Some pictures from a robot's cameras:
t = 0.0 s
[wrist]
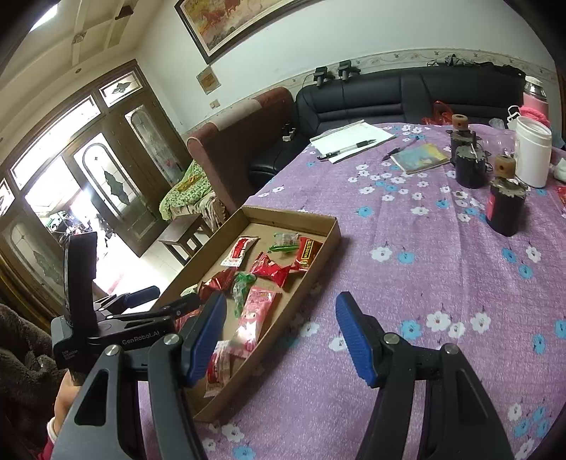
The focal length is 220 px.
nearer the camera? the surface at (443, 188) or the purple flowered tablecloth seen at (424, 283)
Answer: The purple flowered tablecloth seen at (424, 283)
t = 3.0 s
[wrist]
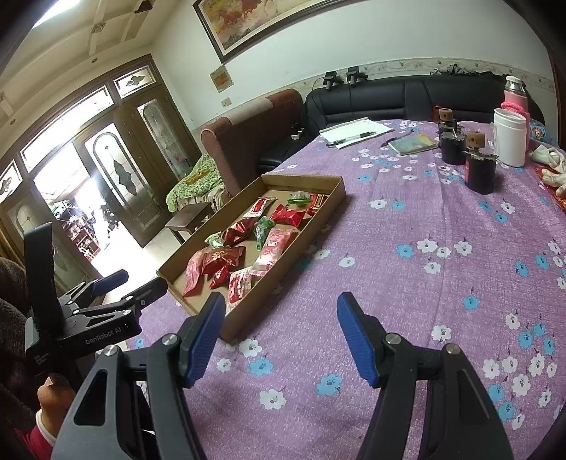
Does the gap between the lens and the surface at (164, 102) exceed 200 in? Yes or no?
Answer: No
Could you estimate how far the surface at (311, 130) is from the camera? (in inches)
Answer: Around 61.9 in
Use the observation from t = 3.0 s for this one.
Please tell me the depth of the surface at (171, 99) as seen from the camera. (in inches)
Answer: Around 101.7 in
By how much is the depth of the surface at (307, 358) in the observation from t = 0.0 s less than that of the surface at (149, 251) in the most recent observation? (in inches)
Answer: 90.1 in
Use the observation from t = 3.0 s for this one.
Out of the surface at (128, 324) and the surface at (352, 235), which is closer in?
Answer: The surface at (128, 324)
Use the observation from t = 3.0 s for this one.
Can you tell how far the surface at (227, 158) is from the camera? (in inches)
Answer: Around 52.8 in
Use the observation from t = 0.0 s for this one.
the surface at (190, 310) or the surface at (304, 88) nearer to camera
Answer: The surface at (190, 310)
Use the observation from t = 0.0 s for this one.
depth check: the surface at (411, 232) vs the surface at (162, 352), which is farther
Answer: The surface at (411, 232)
